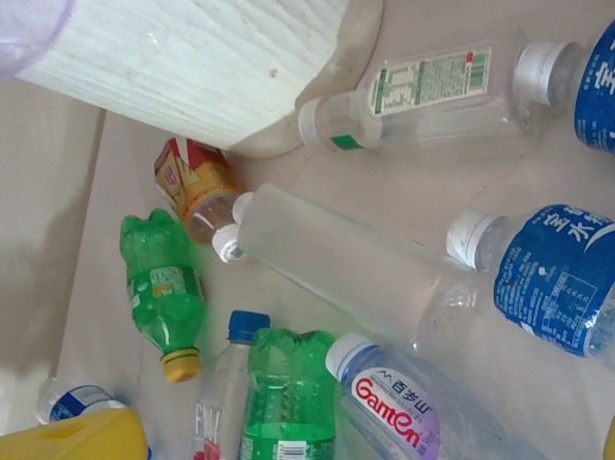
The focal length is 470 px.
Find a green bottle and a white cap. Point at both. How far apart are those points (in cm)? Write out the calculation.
Green bottle: at (288, 436), depth ≈ 28.6 cm
White cap: at (351, 344), depth ≈ 28.8 cm
Difference across the image ≈ 6.9 cm
Depth difference = 28.8 - 28.6 = 0.2 cm
Straight-line distance = √(difference across the image² + depth difference²) = √(6.9² + 0.2²) = 6.9 cm
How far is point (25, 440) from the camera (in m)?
0.076
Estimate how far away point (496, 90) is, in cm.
23.7
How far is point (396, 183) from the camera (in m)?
0.334
